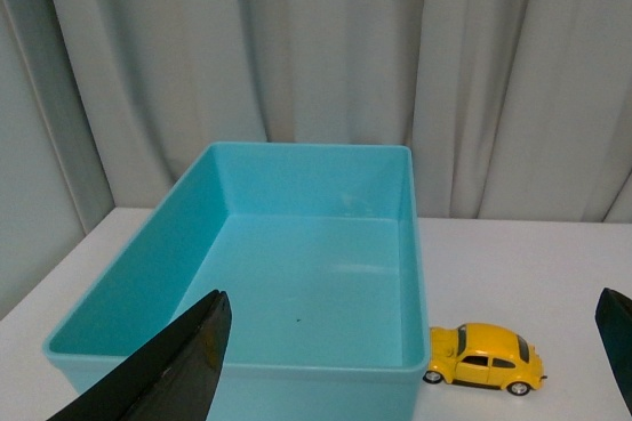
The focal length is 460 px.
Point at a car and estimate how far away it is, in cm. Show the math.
Position in the image: (473, 354)
Edge pixels: (483, 386), (491, 325)
Span in the image = √((491 - 483)² + (386 - 325)²) = 62 px
Actual span ≈ 4.9 cm
Distance = focal length · actual span / span in the image = 460 · 4.9 / 62 = 36.4 cm
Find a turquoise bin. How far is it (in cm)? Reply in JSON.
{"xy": [303, 231], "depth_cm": 56.2}
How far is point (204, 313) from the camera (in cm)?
8.8
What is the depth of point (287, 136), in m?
0.554
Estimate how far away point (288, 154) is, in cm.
54.2
